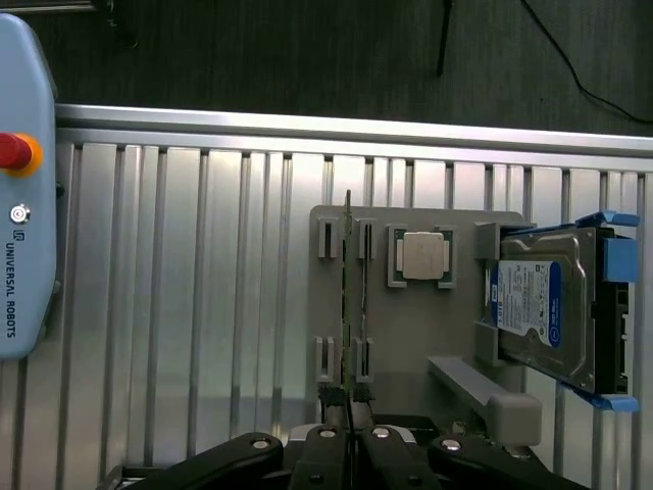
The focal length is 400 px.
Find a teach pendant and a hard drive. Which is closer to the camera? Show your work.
Teach pendant: pixel (20, 204), depth ≈ 33.3 cm
Hard drive: pixel (541, 307), depth ≈ 29.2 cm
Comparison: 29.2 < 33.3
Answer: hard drive
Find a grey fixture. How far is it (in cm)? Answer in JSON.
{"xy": [408, 348], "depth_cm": 38.2}
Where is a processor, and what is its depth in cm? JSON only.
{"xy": [423, 256], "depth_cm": 37.2}
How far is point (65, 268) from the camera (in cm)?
37.2
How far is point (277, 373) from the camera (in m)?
0.379
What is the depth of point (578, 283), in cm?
25.5
